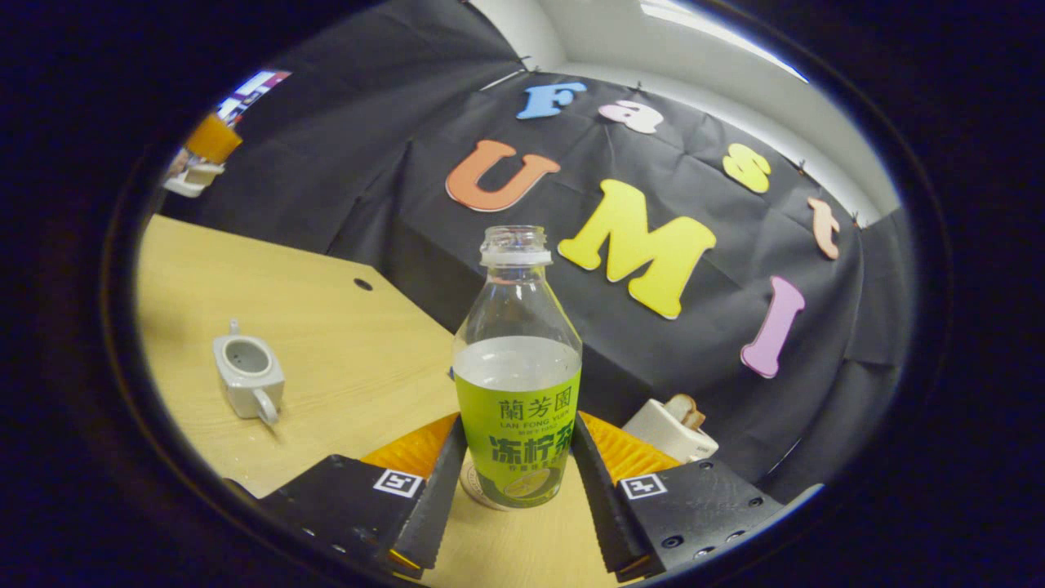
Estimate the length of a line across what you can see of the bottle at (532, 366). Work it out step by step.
Real size ~ 5.0 cm
Opposite edges: (453, 366), (580, 366)
Apparent size = 580 - 453 = 127 px
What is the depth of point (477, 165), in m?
0.751
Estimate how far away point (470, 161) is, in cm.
76.2
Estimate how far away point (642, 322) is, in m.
0.548
